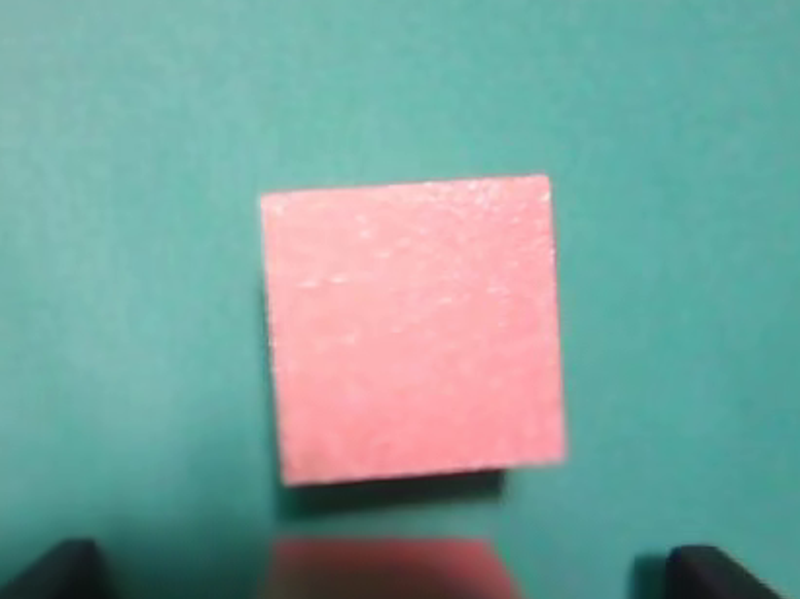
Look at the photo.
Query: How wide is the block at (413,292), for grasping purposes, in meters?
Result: About 0.029 m.
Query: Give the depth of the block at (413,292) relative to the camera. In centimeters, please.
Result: Looks like 9.8 cm.
